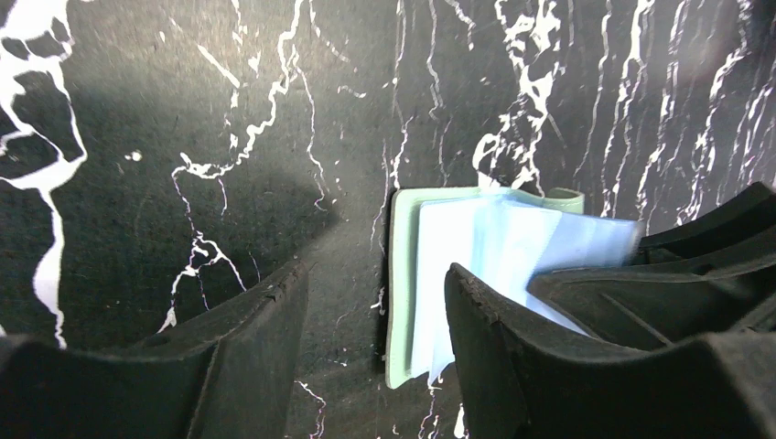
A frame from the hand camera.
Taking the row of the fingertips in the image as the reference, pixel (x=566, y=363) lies below it.
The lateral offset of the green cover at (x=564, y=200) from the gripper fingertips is 10 cm to the right.
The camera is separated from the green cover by 21 cm.
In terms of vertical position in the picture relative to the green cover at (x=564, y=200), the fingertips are further down.
